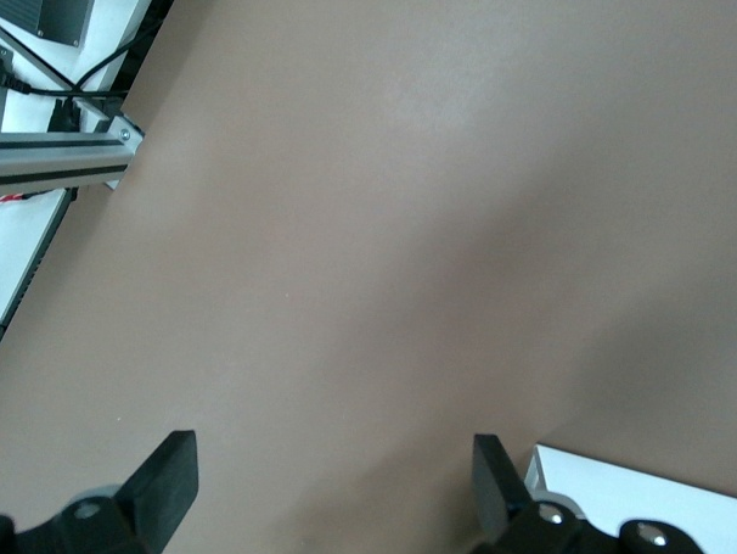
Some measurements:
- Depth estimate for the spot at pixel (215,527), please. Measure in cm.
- Approximately 67.2 cm.
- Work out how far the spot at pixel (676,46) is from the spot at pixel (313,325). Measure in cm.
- Best guess: 44.3 cm.
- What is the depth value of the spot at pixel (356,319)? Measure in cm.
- The spot at pixel (356,319) sits about 53.5 cm away.
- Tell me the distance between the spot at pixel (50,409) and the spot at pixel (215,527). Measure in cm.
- Roughly 29.1 cm in a straight line.
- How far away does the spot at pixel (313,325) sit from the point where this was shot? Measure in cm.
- The spot at pixel (313,325) sits about 54.8 cm away.
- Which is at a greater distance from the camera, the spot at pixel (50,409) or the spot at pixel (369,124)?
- The spot at pixel (50,409), it's more distant.
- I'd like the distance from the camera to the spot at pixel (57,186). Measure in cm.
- The camera is 44.3 cm from the spot at pixel (57,186).
